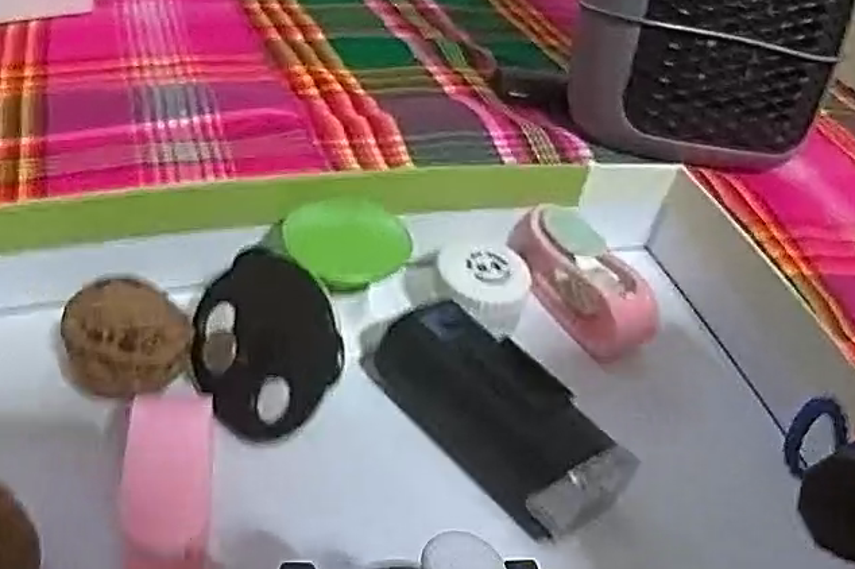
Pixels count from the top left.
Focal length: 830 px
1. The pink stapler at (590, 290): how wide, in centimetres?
3
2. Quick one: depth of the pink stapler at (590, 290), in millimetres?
228
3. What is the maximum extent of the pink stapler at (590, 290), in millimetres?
51
